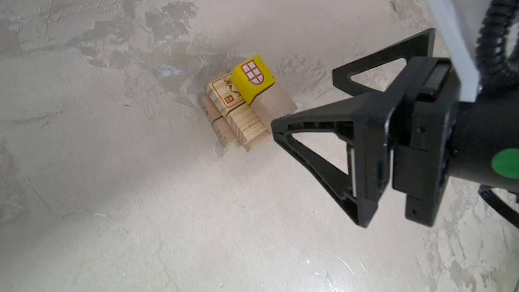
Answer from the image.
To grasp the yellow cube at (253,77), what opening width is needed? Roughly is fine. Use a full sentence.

The width across the yellow cube at (253,77) works out to 33 millimeters.

